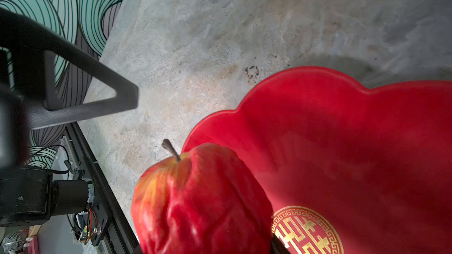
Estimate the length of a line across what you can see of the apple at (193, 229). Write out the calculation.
Physical span ≈ 5.9 cm
Edges: (140, 246), (271, 205)
Span in the image = √((271 − 140)² + (246 − 205)²) = 137 px
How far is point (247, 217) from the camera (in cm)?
7.2
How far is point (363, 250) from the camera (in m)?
0.129
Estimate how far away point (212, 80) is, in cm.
24.2
